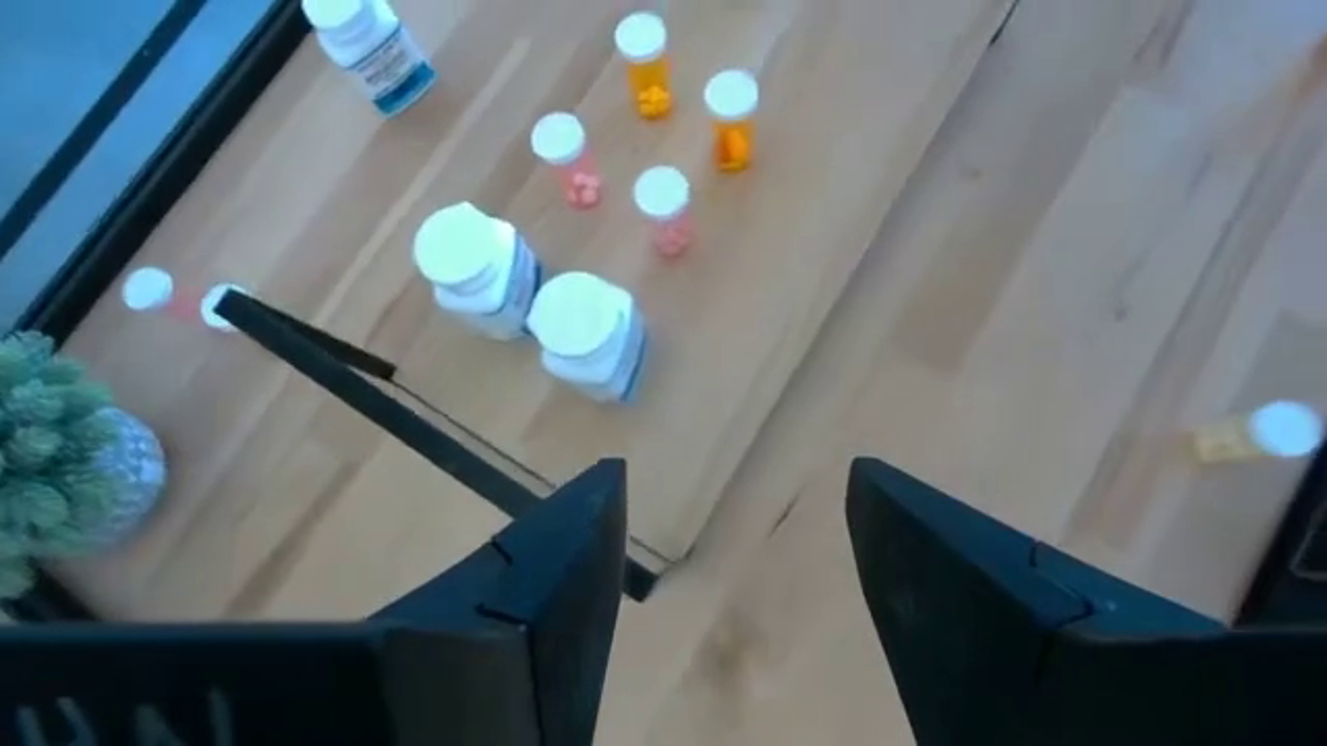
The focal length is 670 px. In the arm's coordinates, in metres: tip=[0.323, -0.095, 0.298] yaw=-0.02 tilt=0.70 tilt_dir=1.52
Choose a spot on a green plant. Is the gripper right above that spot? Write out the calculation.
Green plant: pixel (57, 490)
Where the gripper would land: (675, 586)
Offset right in the image ≈ -0.326 m
Offset up in the image ≈ 0.044 m
Image right, in the arm's axes = (cos(yaw), sin(yaw)) = (cos(-0.02), sin(-0.02)) = (1.000, -0.020)
Image up, in the arm's axes = (-sin(yaw), cos(yaw)) = (0.020, 1.000)
Move = offset right · image right + offset up · image up = -0.326 · (1.000, -0.020) + 0.044 · (0.020, 1.000) = (-0.325, 0.051) m
Target = tip + move = (0.323, -0.095) + (-0.325, 0.051) = (-0.002, -0.044) m
Distance to move = √((-0.325)² + 0.051²) = 0.329 m
Lined up (within 0.02 m)? 0.329 ≥ 0.02, so no
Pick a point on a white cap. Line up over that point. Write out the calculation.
White cap: pixel (730, 90)
Where the gripper would land: (675, 586)
Offset right in the image ≈ 0.024 m
Offset up in the image ≈ 0.235 m
Image right, in the arm's axes = (cos(yaw), sin(yaw)) = (cos(-0.02), sin(-0.02)) = (1.000, -0.020)
Image up, in the arm's axes = (-sin(yaw), cos(yaw)) = (0.020, 1.000)
Move = offset right · image right + offset up · image up = 0.024 · (1.000, -0.020) + 0.235 · (0.020, 1.000) = (0.029, 0.235) m
Target = tip + move = (0.323, -0.095) + (0.029, 0.235) = (0.352, 0.140) m
Distance to move = √(0.029² + 0.235²) = 0.237 m
Lined up to begin with (within 0.02 m)? 0.237 ≥ 0.02, so no
